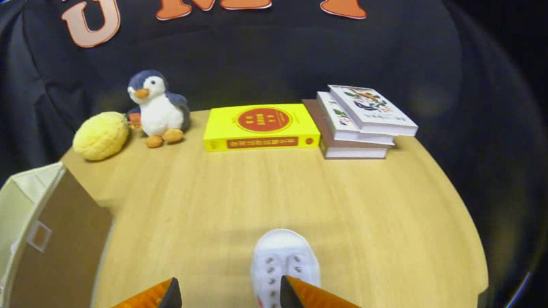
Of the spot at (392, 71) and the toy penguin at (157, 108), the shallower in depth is the toy penguin at (157, 108).
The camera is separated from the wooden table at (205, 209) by 34.9 cm.
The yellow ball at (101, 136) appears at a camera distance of 43.7 cm.
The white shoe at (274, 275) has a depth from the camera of 21.4 cm.
